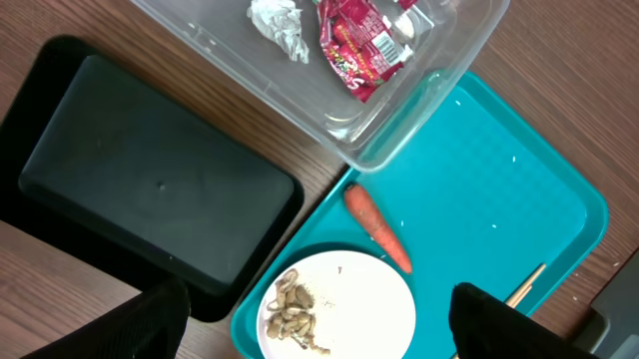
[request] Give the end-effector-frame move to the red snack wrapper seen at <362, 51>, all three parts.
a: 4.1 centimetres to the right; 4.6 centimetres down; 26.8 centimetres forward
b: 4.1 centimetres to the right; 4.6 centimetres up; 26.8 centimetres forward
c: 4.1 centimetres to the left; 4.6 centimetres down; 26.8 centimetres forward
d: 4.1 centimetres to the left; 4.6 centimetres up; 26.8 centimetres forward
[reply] b
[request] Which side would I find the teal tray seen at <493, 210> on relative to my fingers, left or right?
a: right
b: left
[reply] a
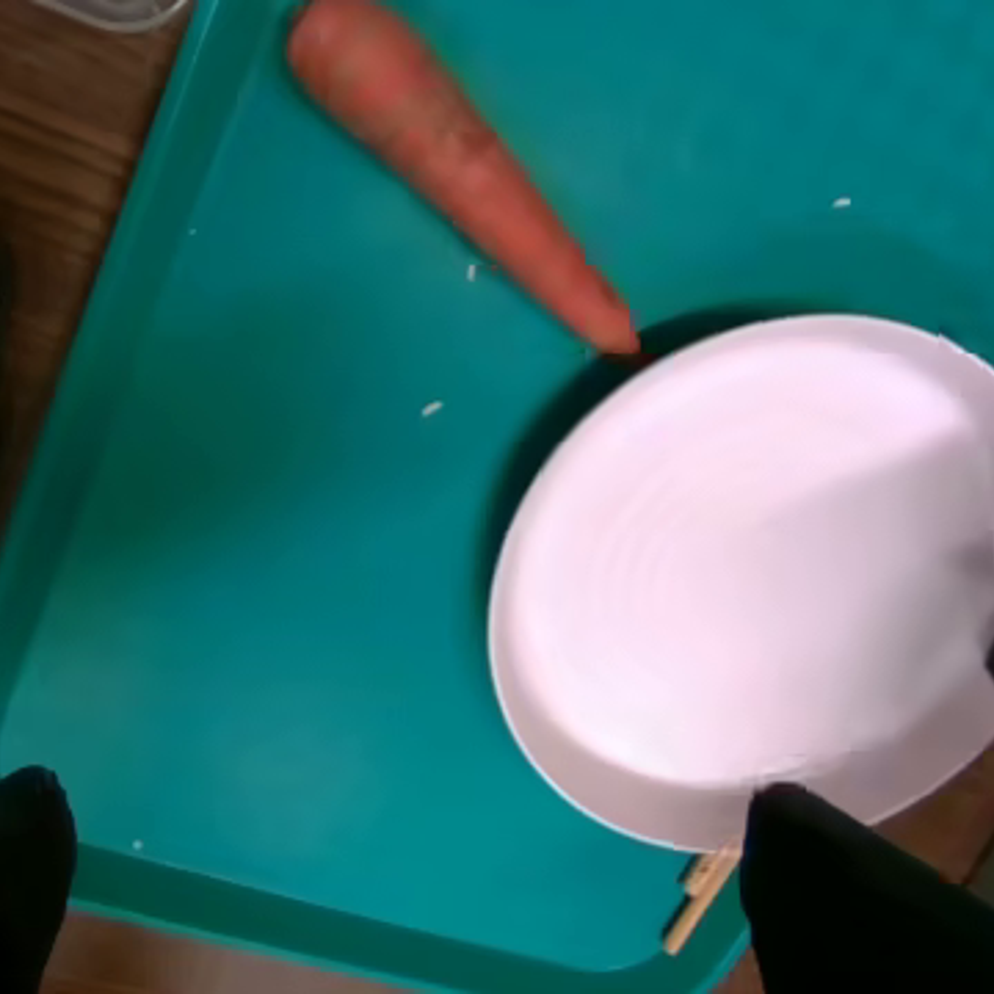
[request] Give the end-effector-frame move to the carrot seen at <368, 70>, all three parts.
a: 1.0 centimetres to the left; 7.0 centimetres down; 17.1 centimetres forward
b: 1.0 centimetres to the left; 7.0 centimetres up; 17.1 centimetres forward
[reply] b
